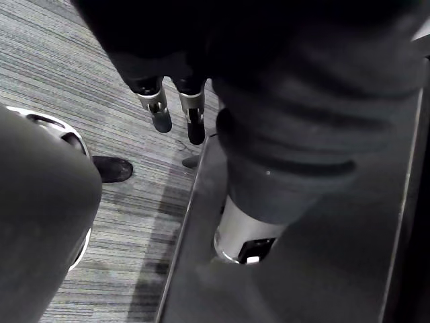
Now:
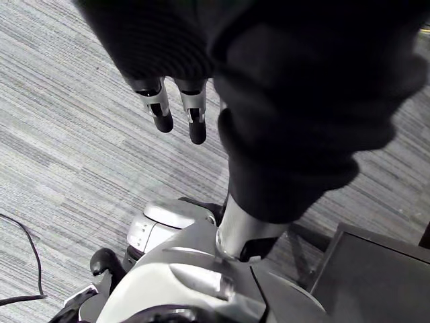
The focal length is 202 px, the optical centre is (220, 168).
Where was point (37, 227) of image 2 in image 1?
out of view
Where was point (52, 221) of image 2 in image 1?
out of view
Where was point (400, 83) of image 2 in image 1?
on the gripper
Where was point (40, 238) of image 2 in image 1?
out of view
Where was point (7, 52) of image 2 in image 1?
out of view
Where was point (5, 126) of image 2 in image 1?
out of view
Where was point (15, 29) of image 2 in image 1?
out of view
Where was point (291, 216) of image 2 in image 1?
on the gripper
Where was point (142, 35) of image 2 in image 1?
on the gripper
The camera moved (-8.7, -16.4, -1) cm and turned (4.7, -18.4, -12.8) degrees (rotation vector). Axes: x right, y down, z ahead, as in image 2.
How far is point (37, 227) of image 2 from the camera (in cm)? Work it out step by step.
Match in image 1: out of view, so can't triangulate
Depth by eye ≈ 56.5 cm
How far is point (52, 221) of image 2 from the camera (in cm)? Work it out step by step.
Match in image 1: out of view, so can't triangulate
Depth by eye ≈ 56.8 cm
